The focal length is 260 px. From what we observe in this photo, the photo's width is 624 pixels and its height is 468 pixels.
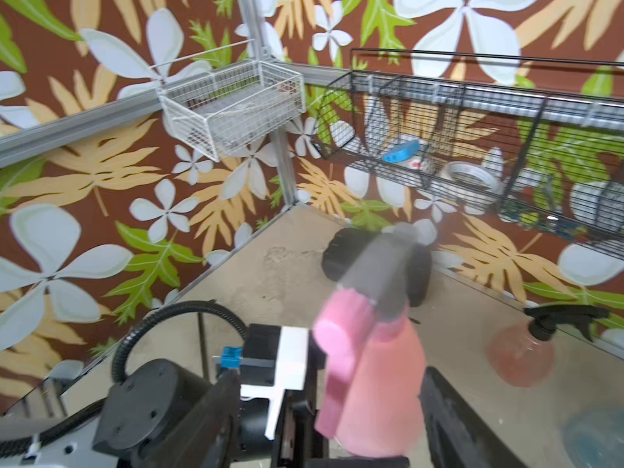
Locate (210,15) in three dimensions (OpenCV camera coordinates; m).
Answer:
(-0.214, -0.434, 0.572)

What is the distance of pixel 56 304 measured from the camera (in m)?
0.557

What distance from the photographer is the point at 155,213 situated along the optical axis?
638 mm

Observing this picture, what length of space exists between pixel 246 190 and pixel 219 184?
0.094m

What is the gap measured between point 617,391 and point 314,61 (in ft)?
2.715

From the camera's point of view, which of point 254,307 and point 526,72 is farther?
point 254,307

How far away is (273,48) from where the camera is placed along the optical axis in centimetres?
65.7

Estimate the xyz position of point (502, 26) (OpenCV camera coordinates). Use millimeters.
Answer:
(271, -274, 354)

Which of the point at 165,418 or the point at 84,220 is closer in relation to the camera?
the point at 165,418

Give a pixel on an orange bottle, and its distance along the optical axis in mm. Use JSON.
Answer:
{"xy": [522, 361], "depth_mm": 411}

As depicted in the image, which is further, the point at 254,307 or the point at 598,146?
the point at 254,307

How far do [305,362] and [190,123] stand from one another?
0.485m

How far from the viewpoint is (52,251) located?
523mm

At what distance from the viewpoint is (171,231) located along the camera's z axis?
2.242 feet

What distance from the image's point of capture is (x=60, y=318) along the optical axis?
572mm

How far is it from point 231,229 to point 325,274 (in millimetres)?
334

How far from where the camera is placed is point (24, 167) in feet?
1.497

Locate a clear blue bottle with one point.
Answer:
(604,442)

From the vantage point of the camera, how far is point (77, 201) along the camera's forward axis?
1.713 feet
